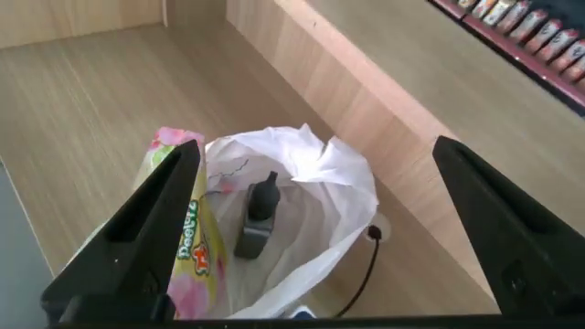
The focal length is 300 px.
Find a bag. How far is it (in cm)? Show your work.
Location: (322, 164)
Opposite edges: (291, 128), (293, 301)
Apparent size = √((293 - 291)² + (301 - 128)²) = 173 px
Physical size ≈ 19.9 cm
Depth = focal length · physical size / apparent size = 300 · 19.9 / 173 = 34.5 cm
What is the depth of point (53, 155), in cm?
41.2
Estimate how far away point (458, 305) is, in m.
0.46
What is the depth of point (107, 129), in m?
0.46
